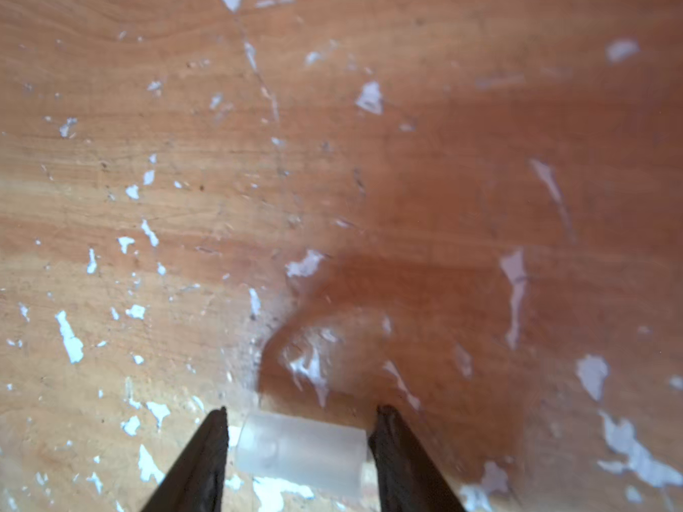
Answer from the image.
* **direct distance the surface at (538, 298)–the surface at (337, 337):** 51 mm
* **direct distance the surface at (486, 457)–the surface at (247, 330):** 73 mm
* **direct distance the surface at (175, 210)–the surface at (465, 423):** 101 mm
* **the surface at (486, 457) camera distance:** 98 mm
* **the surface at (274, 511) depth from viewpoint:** 118 mm
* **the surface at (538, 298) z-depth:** 87 mm
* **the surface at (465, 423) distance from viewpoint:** 98 mm
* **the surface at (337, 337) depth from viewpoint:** 100 mm
